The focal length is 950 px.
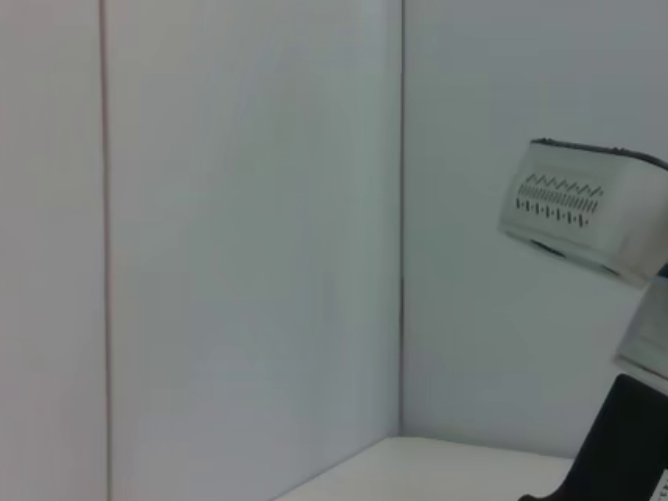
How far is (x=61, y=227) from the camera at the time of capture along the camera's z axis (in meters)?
0.490

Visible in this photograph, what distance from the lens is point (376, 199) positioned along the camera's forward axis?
0.811 meters

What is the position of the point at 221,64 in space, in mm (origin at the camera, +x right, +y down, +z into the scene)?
(-71, -118, 605)

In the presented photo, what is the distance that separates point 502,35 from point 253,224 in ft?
1.015

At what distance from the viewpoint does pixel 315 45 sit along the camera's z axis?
27.94 inches

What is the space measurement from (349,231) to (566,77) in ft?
0.733

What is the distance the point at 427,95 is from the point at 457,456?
0.319 meters

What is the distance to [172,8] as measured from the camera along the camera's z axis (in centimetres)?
56.0

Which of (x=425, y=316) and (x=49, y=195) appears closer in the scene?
(x=49, y=195)

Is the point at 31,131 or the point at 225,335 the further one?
the point at 225,335

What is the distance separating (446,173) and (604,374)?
221mm

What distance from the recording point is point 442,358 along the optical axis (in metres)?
0.858

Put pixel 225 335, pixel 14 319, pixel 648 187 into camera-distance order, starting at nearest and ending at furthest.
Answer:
pixel 648 187
pixel 14 319
pixel 225 335

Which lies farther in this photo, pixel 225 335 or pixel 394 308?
pixel 394 308

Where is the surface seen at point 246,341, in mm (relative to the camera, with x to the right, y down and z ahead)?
(-59, 62, 645)

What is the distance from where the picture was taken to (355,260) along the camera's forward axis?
78.3cm

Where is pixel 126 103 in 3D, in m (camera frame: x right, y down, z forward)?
(-0.113, -0.081, 0.529)

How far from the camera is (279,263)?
2.218ft

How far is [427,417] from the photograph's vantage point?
2.852 ft

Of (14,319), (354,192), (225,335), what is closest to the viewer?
(14,319)

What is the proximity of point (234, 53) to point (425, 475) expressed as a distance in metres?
0.369

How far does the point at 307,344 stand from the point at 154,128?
0.236 meters

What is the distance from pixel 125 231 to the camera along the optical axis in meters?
0.532
